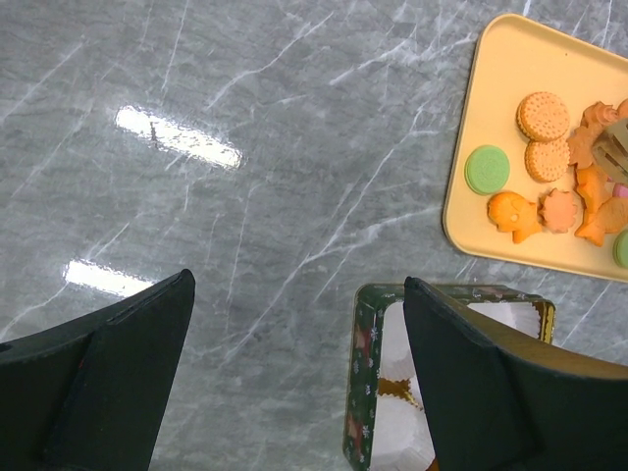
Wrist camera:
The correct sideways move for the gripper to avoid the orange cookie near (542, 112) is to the left.
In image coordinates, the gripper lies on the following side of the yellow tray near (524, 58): left.
